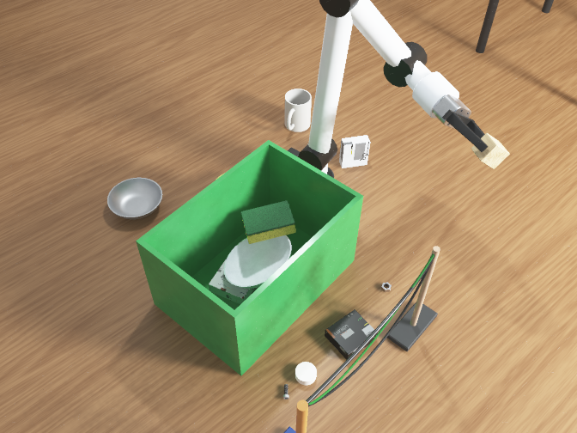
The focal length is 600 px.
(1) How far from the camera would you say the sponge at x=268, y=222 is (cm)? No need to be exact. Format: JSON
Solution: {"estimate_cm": 129}
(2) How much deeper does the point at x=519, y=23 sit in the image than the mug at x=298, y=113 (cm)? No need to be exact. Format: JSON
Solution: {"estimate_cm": 43}
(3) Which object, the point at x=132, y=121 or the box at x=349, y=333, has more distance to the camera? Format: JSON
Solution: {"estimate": "point at x=132, y=121"}
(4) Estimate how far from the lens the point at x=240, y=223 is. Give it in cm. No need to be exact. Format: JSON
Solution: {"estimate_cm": 141}
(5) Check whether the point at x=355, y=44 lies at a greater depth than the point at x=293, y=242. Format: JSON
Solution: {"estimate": true}
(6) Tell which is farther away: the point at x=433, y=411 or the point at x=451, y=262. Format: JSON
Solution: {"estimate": "point at x=451, y=262"}
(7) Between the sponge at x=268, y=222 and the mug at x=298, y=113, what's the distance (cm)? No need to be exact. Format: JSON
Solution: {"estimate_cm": 46}
